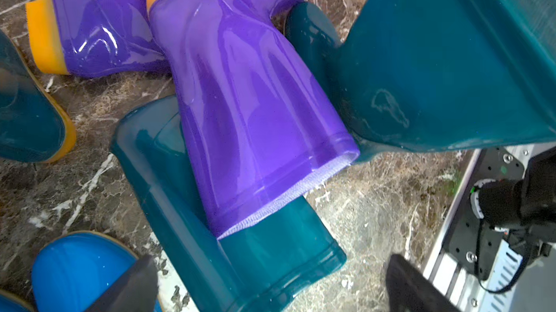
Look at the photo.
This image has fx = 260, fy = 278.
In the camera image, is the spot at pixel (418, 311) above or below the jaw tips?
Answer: Below
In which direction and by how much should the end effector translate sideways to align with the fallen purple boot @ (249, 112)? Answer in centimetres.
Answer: 1.8 cm to the left
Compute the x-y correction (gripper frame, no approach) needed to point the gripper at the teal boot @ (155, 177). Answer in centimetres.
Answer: 9.7 cm to the left; 5.5 cm down
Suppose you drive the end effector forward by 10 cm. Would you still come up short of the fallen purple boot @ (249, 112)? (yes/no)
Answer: Yes
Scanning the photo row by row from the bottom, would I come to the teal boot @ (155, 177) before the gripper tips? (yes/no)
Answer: No
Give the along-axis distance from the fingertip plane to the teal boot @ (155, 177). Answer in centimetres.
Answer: Around 11.7 cm
